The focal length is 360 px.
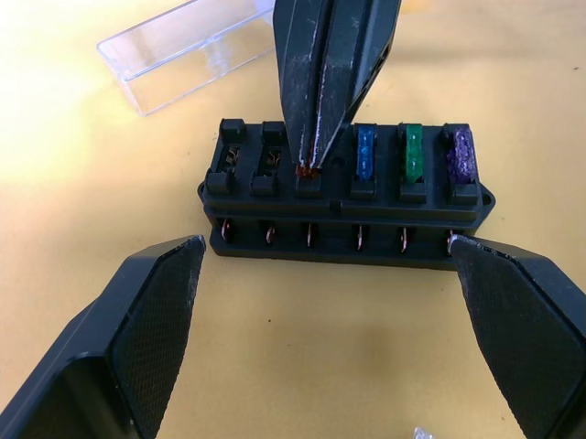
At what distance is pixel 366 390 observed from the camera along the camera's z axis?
0.383ft

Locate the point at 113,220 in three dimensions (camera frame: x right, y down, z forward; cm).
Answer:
(-8.0, 0.1, 16.1)

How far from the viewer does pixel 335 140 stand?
0.115 metres

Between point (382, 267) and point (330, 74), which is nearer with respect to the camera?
point (330, 74)

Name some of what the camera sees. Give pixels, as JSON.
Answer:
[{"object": "clear cover", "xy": [179, 50]}, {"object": "orange fuse", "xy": [307, 172]}]

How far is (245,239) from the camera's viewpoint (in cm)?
14.2

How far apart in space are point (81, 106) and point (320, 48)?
16.4cm

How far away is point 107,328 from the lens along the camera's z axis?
0.058m

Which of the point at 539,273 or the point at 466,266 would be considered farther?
the point at 466,266

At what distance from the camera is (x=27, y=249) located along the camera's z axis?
158 millimetres

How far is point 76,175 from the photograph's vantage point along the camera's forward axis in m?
0.178

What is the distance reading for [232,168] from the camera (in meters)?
0.139

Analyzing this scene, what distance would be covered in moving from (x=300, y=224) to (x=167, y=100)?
4.60 inches

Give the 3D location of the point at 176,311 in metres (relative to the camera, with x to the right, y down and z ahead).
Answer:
(-0.026, 0.021, 0.080)

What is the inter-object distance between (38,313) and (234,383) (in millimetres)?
86

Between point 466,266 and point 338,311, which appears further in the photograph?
point 338,311

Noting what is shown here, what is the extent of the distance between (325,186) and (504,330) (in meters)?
0.070

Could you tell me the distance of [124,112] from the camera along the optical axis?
198 millimetres
